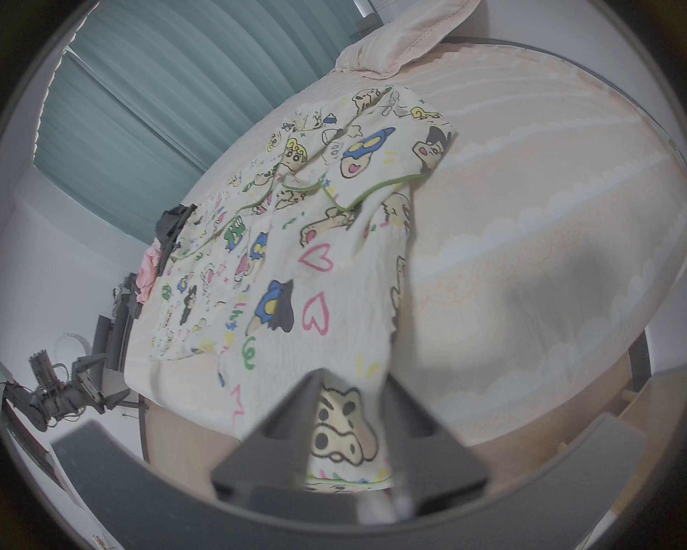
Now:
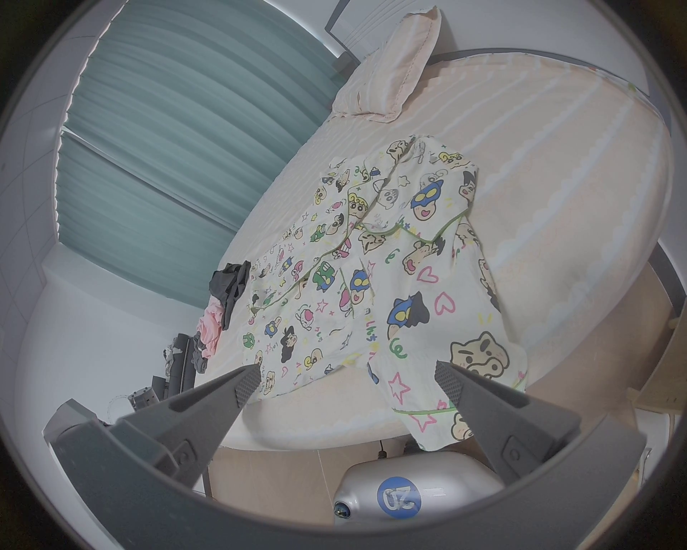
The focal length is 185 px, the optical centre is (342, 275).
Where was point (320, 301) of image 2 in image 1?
[222, 263]
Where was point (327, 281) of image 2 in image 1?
[235, 241]
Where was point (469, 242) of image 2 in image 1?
[397, 222]
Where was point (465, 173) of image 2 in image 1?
[433, 129]
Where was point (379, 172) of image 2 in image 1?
[335, 120]
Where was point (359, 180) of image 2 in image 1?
[309, 126]
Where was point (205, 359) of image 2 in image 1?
[140, 304]
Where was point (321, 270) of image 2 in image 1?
[234, 226]
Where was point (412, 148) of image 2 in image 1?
[382, 98]
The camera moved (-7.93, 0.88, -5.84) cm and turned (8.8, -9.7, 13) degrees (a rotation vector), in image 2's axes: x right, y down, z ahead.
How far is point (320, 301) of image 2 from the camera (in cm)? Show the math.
Match in image 1: (222, 263)
Lens distortion: too large to triangulate
Depth by eye ≈ 29.0 cm
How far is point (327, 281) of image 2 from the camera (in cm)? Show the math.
Match in image 1: (235, 241)
Lens distortion: too large to triangulate
Depth by eye ≈ 29.6 cm
